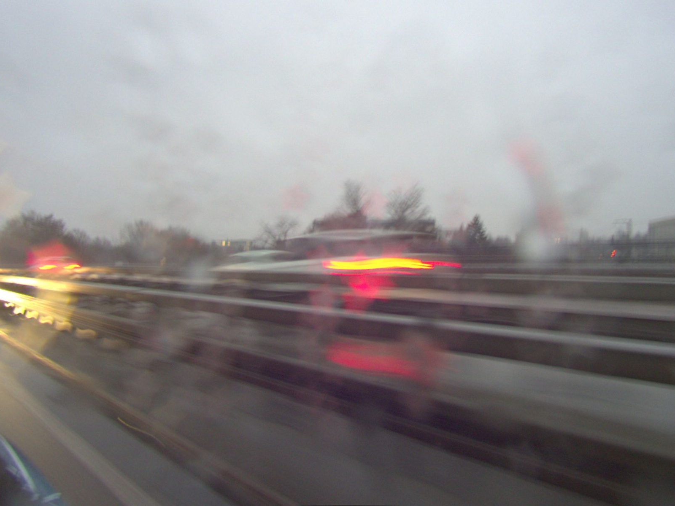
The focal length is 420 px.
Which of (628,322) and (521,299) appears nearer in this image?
(628,322)

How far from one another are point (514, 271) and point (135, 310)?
8333mm

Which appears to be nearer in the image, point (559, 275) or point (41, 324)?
point (559, 275)

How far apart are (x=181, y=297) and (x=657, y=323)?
7109mm

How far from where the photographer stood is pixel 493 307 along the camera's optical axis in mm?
4122

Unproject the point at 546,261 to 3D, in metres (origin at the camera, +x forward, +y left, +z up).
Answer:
(3.45, -1.74, -0.07)

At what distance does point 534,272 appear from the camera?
11.3 feet

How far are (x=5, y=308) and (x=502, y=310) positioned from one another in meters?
13.6

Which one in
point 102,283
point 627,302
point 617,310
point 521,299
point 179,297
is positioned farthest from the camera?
point 102,283

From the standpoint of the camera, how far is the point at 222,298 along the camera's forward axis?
6978 mm

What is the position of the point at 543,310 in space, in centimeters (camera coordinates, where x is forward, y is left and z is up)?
(376, -187, -51)

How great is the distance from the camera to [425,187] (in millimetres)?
6798

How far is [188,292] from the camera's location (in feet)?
26.0

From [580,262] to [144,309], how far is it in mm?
8339

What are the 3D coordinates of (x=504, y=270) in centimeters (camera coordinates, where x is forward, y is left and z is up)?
(360, -145, -15)

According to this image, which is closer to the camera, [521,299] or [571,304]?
[571,304]

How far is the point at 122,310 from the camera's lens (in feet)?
30.3

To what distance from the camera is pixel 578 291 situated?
3206mm

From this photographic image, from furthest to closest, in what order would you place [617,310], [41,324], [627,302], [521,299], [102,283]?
[102,283] > [41,324] > [521,299] > [617,310] > [627,302]

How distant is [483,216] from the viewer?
6.11 metres

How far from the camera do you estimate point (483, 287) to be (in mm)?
3761

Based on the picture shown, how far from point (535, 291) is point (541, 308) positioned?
1.27 ft

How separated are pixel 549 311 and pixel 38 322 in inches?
382
